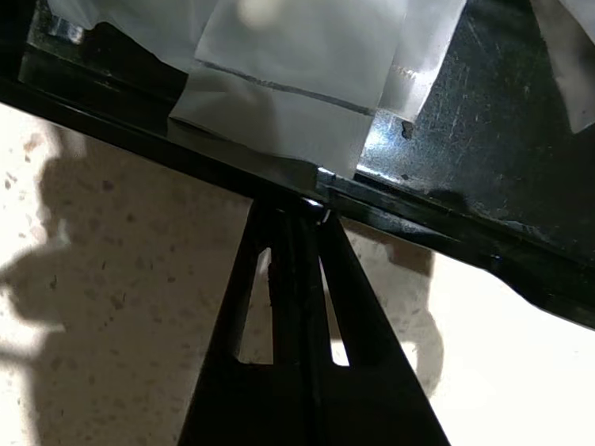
- estimated depth of the surface at column 539, row 437: 18.3 centimeters.
- the surface at column 41, row 29 camera depth: 12.6 centimeters.
- the drawer near column 453, row 240 depth: 13.4 centimeters.
- the surface at column 153, row 438 camera depth: 17.1 centimeters.
- the surface at column 86, row 276 camera distance: 15.3 centimeters.
